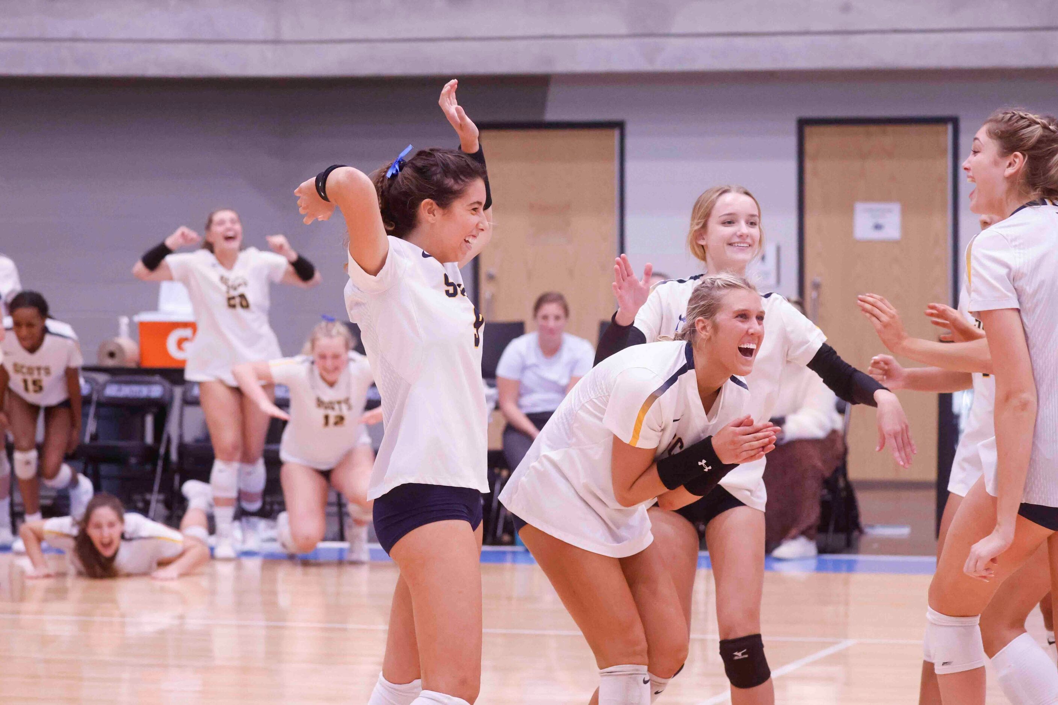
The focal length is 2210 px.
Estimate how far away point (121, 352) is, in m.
16.312
